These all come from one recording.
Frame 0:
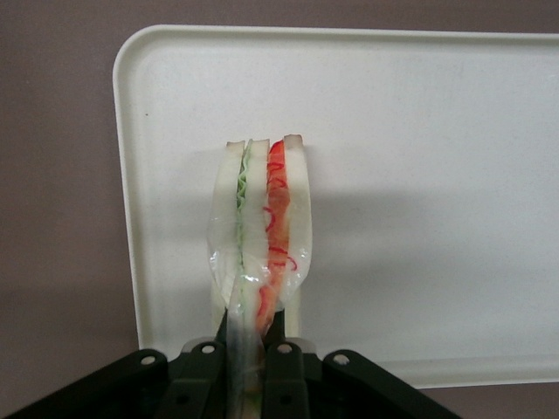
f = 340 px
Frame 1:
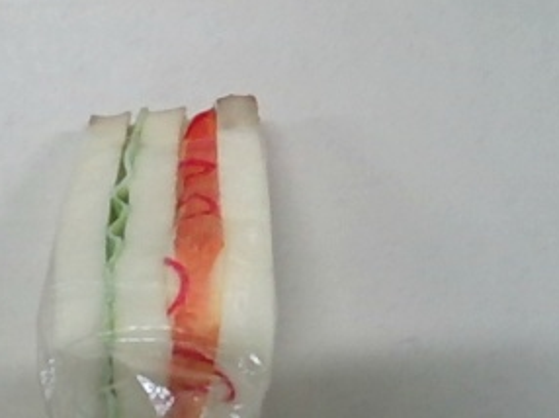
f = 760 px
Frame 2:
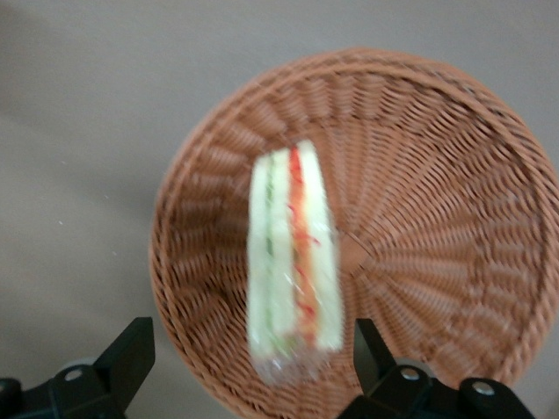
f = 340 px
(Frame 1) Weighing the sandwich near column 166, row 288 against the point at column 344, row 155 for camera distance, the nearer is the sandwich near column 166, row 288.
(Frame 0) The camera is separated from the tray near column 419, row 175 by 25 cm.
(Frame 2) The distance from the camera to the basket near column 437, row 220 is 27 cm.
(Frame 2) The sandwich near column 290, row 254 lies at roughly 19 cm from the camera.
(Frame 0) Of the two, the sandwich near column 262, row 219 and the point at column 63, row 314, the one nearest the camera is the sandwich near column 262, row 219.
